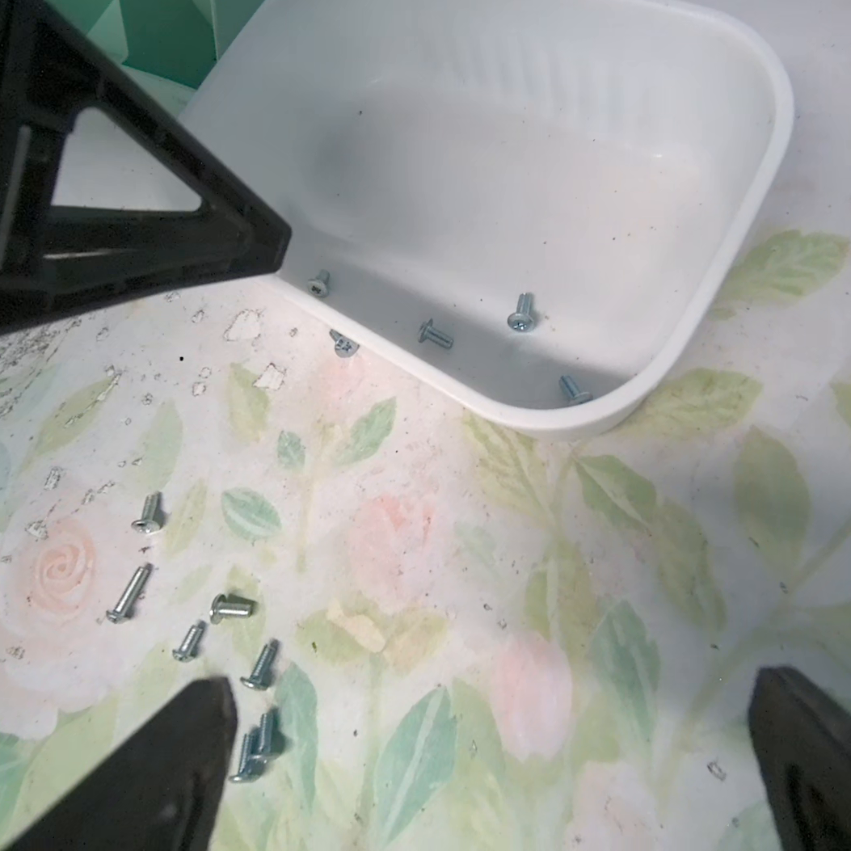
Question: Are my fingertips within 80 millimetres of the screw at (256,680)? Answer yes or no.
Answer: No

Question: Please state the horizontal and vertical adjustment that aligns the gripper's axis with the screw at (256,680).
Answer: 91 millimetres left, 118 millimetres down

